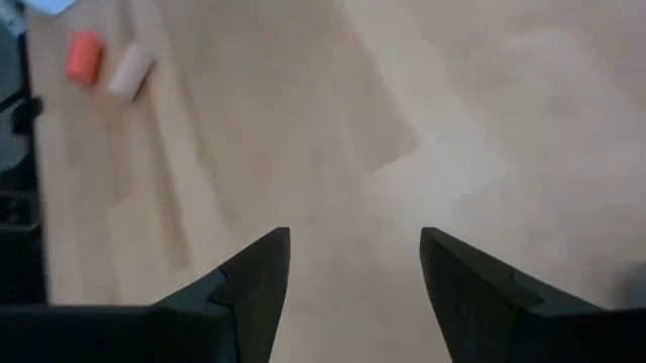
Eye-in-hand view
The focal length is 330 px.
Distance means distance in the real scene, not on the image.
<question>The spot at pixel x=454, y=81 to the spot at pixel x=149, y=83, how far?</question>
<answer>338 mm</answer>
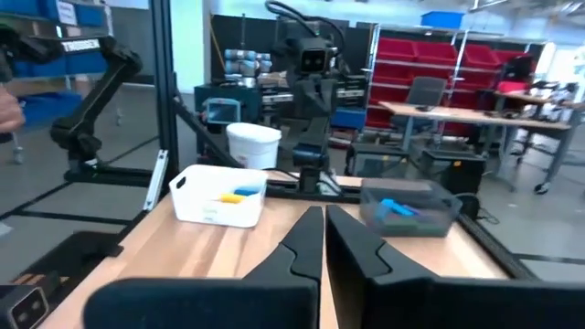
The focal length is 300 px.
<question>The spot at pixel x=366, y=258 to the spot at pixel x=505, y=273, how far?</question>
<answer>635 mm</answer>
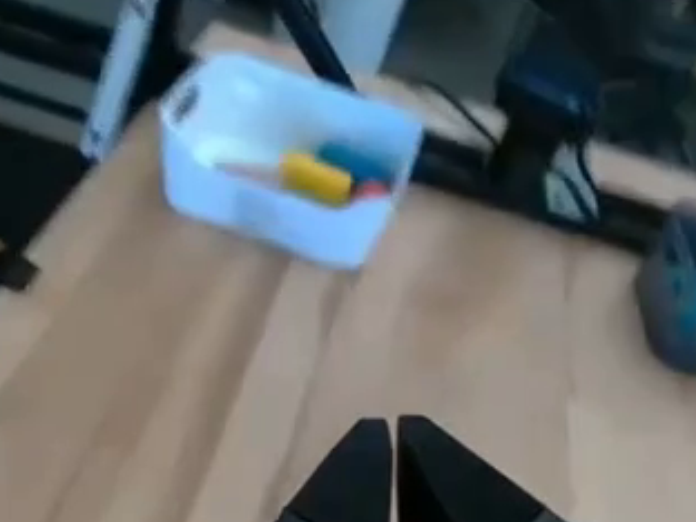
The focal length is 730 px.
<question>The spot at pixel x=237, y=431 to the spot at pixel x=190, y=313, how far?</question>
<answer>105 mm</answer>
